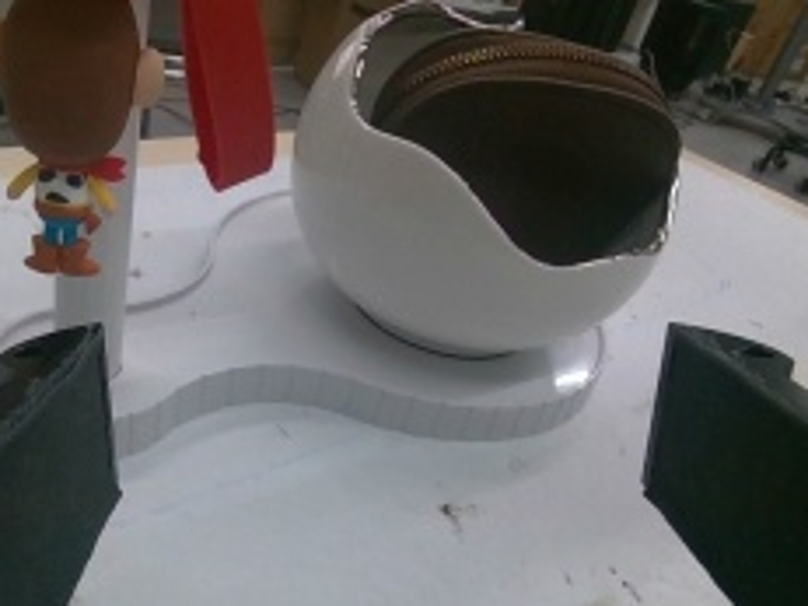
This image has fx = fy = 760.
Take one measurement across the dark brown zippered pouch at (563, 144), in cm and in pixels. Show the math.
True size ~ 10.1 cm
Edges: (438, 40), (664, 229)
Apparent size = sqrt((664 - 438)**2 + (229 - 40)**2) = 295 px
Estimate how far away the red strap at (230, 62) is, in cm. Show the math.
True size ~ 1.9 cm
Edges: (186, 68), (262, 58)
Apparent size = sqrt((262 - 186)**2 + (68 - 58)**2) = 77 px
Depth = focal length * true size / apparent size = 760 * 1.9 / 77 = 18.8 cm
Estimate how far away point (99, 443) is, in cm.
9.4
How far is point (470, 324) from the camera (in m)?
0.248
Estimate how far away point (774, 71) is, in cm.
366.8
